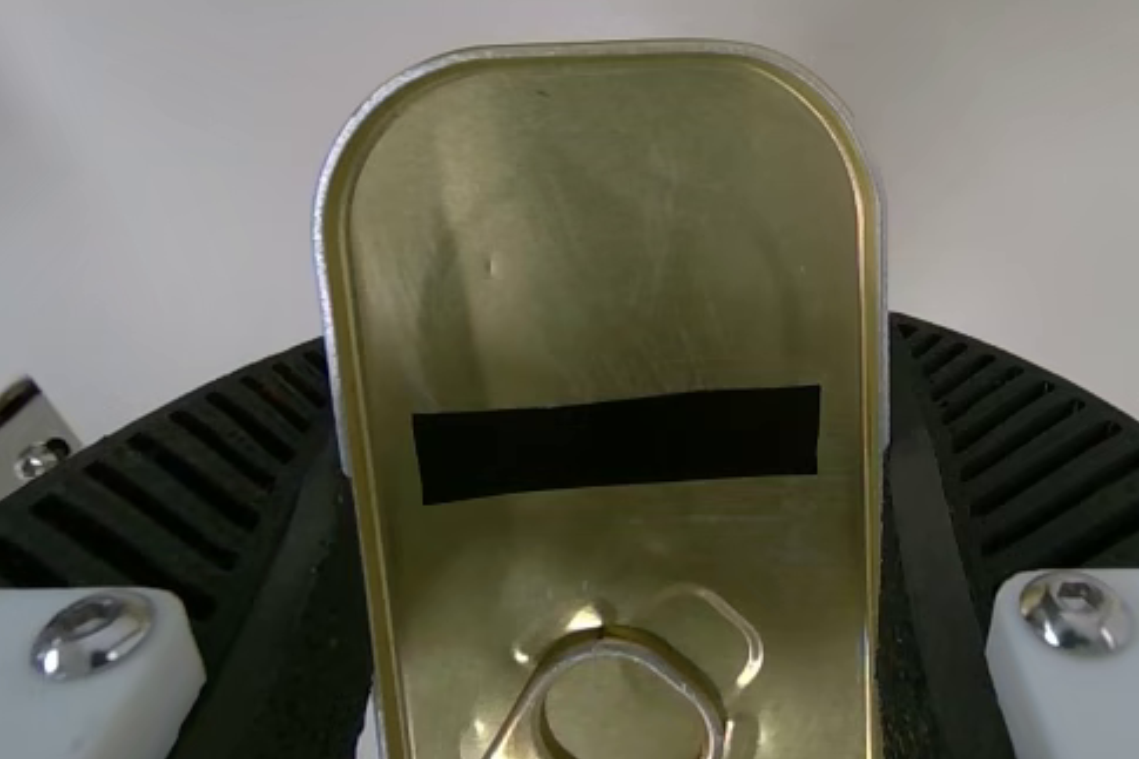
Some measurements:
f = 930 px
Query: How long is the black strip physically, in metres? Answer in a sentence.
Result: Based on the photo, the length of the black strip is estimated at 0.040 meters.
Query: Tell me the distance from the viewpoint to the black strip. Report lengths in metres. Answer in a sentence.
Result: The black strip appears at a camera distance of 0.092 meters.
